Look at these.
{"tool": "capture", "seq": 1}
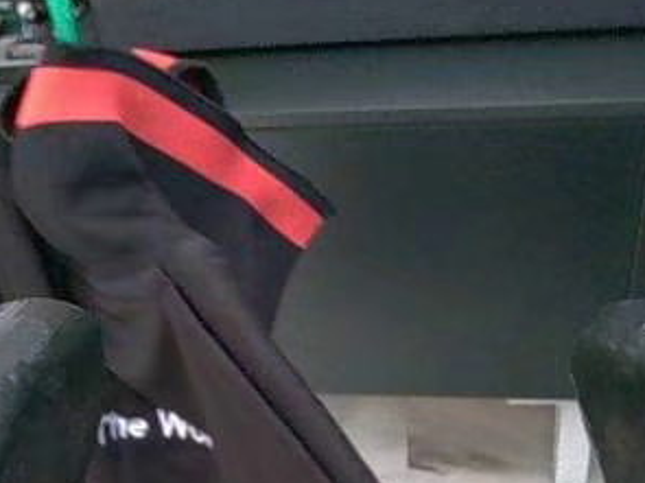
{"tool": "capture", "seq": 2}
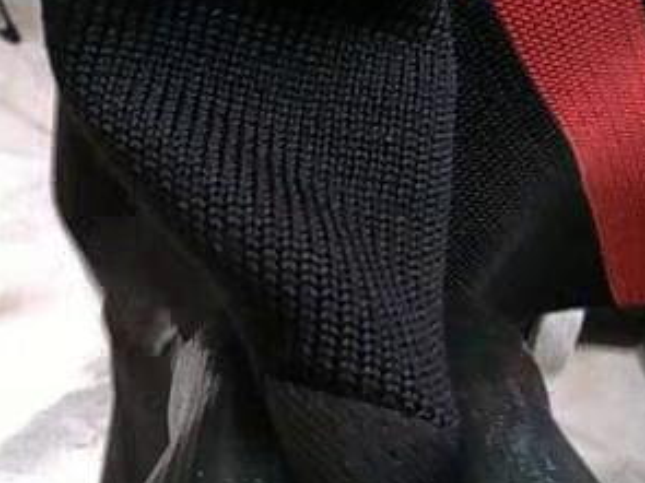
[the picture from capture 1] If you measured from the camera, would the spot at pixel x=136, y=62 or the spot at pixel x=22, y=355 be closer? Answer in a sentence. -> Between the spot at pixel x=136, y=62 and the spot at pixel x=22, y=355, the one more in the foreground is the spot at pixel x=22, y=355.
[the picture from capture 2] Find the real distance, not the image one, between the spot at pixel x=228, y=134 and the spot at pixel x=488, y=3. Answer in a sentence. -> The distance separating the spot at pixel x=228, y=134 and the spot at pixel x=488, y=3 is roughly 3.4 centimetres.
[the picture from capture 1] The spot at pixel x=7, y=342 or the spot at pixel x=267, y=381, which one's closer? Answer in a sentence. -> For the spot at pixel x=267, y=381 versus the spot at pixel x=7, y=342, closer to the camera is the spot at pixel x=7, y=342.
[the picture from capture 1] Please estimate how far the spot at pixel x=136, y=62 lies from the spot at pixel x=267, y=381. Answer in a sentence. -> The straight-line distance between the spot at pixel x=136, y=62 and the spot at pixel x=267, y=381 is 9.6 centimetres.
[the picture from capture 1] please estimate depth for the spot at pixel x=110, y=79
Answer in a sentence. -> The spot at pixel x=110, y=79 has a depth from the camera of 24.1 centimetres.
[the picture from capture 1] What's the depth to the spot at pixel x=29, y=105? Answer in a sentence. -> The scene depth at the spot at pixel x=29, y=105 is 23.8 centimetres.
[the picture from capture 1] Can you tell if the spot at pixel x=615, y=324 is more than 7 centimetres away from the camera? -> Yes
